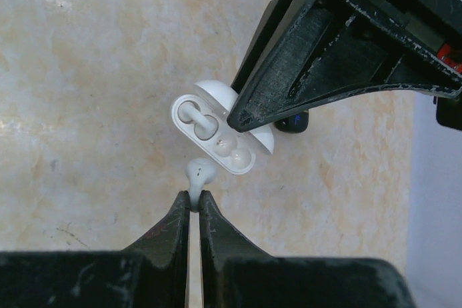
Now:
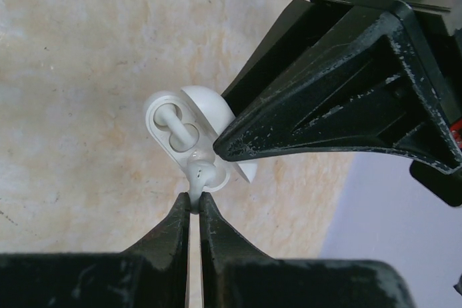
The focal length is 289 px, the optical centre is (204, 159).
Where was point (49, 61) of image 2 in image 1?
[95, 104]
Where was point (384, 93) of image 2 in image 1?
[349, 28]
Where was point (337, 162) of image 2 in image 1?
[392, 158]
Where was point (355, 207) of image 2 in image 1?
[432, 204]
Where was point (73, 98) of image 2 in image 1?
[117, 130]
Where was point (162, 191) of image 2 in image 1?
hidden
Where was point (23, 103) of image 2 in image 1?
[79, 140]
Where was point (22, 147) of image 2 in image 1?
[82, 176]
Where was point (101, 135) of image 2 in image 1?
[145, 159]
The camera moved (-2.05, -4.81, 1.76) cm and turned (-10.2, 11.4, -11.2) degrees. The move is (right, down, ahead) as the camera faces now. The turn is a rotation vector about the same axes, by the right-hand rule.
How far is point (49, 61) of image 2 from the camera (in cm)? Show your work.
In image 1: (95, 104)
Lens distortion: small
Corrected for the turn = (95, 104) rotated by (10.2, -11.4, 11.2) degrees = (35, 9)
Disparity in y = 9 - 61 = -52 px
Pixels from centre = 9 - 159 = -150 px
Depth = (focal length × move down - pixels from centre × move ahead) / disparity = (289 × (-4.81) - (-150) × 1.76) / (-52) = (-1390.09 - (-264)) / (-52) = -1126.09 / (-52) = 21.7 cm
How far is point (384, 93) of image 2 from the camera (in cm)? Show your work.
In image 1: (349, 28)
Lens distortion: small
Corrected for the turn = (349, 28) rotated by (10.2, -11.4, 11.2) degrees = (319, 2)
Disparity in y = 2 - 93 = -91 px
Pixels from centre = 2 - 159 = -157 px
Depth = (focal length × move down - pixels from centre × move ahead) / disparity = (289 × (-4.81) - (-157) × 1.76) / (-91) = (-1390.09 - (-276.32)) / (-91) = -1113.77 / (-91) = 12.2 cm
